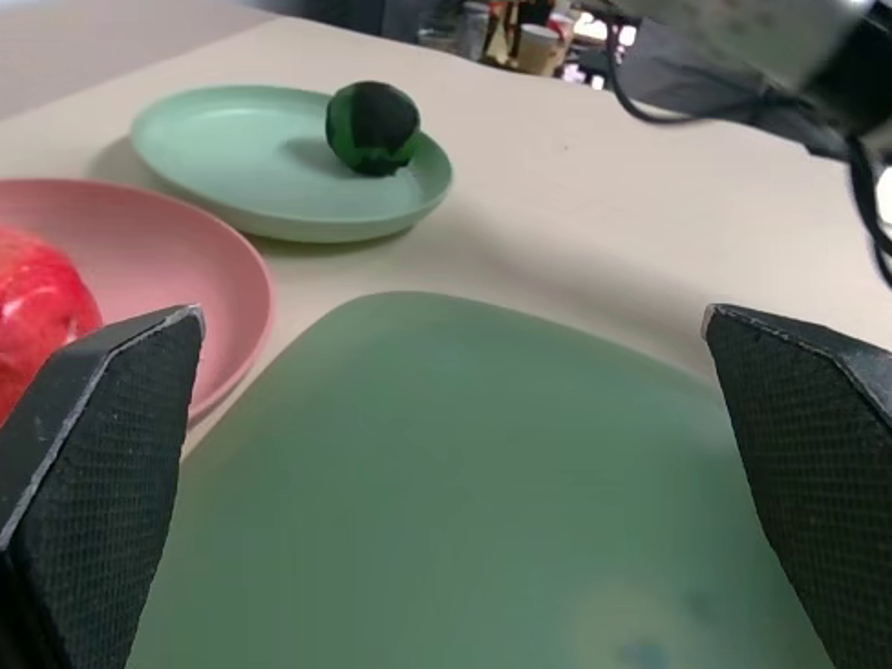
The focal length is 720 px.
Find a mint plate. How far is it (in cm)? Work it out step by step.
Location: (244, 174)
Edges: (132, 144), (451, 186)
Apparent span = √((451 - 132)² + (186 - 144)²) = 322 px
True span ≈ 19.1 cm
Distance from the camera = focal length · true span / apparent span = 720 · 19.1 / 322 = 42.7 cm
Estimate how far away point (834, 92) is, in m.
0.292
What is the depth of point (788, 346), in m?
0.082
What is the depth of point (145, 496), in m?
0.080
